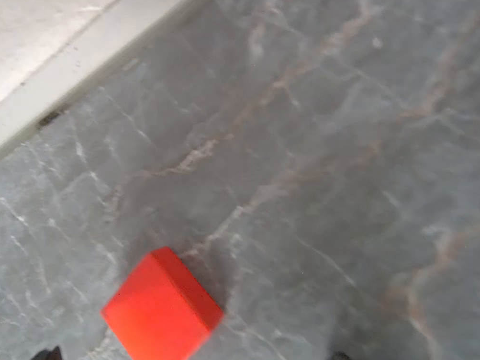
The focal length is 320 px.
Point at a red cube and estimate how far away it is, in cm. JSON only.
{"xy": [161, 315], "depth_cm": 10.2}
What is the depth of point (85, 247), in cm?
13.3
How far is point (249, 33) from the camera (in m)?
0.107
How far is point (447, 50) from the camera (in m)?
0.087
